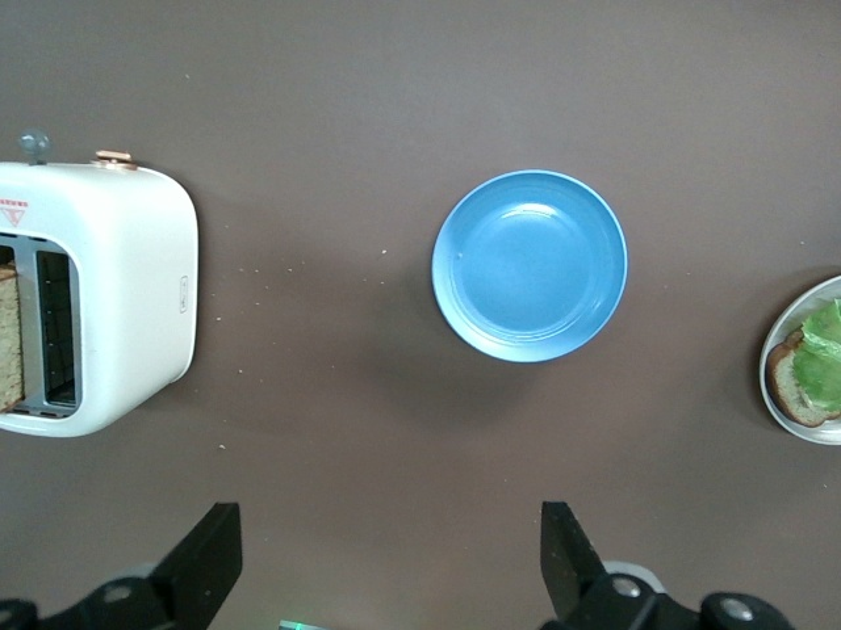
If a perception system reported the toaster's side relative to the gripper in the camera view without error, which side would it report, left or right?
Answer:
left
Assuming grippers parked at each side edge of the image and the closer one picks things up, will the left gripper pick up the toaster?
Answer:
yes
